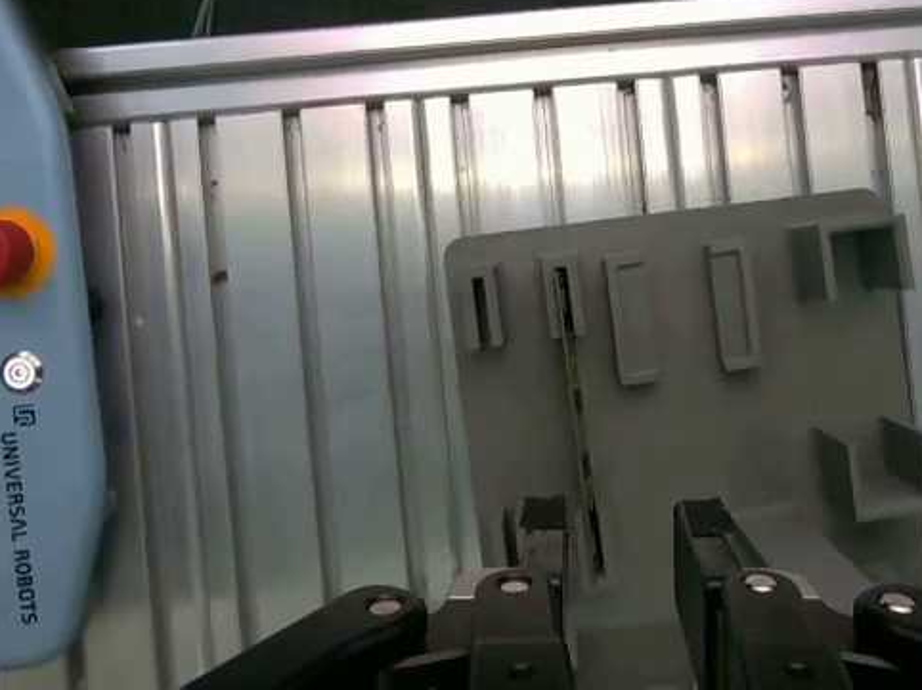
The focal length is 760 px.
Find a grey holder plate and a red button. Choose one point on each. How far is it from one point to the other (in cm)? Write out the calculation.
Grey holder plate: pixel (769, 425), depth ≈ 35.2 cm
Red button: pixel (4, 253), depth ≈ 29.1 cm
Gap in the image plane ≈ 32.3 cm
Depth gap = 35.2 - 29.1 = 6.1 cm
Straight-line distance = sqrt(gap in the image plane^2 + depth gap^2) = sqrt(32.3^2 + 6.1^2) = 32.9 cm
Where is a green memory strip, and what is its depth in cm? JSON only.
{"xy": [578, 425], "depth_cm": 34.3}
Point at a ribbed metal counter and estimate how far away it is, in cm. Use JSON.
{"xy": [255, 348], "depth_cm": 35.2}
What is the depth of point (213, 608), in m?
0.347
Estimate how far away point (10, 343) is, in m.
0.309
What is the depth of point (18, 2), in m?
0.324
